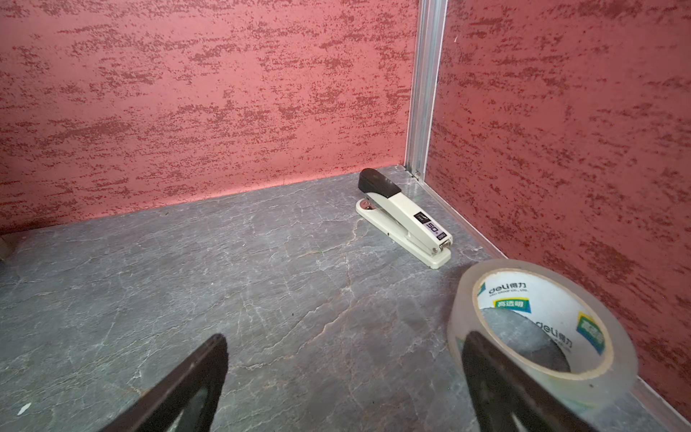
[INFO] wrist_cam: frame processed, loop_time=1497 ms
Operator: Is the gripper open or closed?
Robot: The gripper is open.
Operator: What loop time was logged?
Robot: The logged loop time was 1497 ms.
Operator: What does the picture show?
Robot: A gripper's dark fingers reach over a grey marbled surface holding a white and black stapler and a roll of tape, with reddish walls behind.
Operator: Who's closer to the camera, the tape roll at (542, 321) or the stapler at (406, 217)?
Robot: tape roll
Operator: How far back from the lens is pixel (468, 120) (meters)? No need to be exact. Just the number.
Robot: 0.37
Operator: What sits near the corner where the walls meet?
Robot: A white and black stapler is on the grey surface near the corner.
